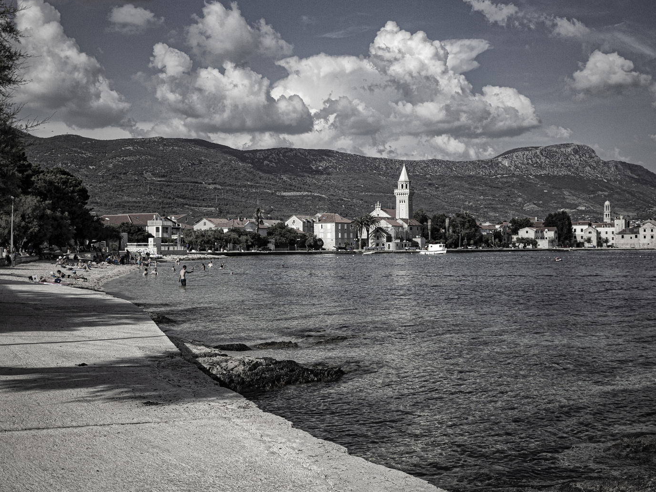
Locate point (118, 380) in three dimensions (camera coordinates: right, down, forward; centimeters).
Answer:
(-383, 246, 1034)

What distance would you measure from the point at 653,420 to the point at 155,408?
31.3 ft

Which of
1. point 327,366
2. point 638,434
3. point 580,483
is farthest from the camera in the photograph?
point 327,366

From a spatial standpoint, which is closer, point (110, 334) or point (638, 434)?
point (638, 434)

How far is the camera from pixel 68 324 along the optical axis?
1682 centimetres

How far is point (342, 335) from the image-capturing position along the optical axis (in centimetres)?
2131

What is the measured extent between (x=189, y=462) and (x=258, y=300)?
28.8 metres

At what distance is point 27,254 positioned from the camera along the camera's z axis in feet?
221

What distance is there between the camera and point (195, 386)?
1065 cm

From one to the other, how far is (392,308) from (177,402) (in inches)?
932

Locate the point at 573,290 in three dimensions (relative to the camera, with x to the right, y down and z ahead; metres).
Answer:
(19.91, 3.59, 46.56)

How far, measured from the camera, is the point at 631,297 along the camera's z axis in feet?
130

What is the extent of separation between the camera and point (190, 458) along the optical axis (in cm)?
671

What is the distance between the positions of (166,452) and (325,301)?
96.1 ft

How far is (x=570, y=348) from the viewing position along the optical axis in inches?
774

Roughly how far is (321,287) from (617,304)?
875 inches

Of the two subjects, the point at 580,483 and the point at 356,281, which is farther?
the point at 356,281

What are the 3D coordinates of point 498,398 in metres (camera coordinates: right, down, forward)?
(3.84, 3.44, 12.94)

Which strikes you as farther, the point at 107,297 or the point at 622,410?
the point at 107,297

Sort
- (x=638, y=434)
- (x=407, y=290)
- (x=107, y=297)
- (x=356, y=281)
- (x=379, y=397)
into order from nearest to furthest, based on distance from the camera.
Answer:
1. (x=638, y=434)
2. (x=379, y=397)
3. (x=107, y=297)
4. (x=407, y=290)
5. (x=356, y=281)

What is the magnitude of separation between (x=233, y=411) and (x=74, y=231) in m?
69.0

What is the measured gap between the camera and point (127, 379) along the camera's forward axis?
10.5m

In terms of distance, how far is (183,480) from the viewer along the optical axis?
6039 mm
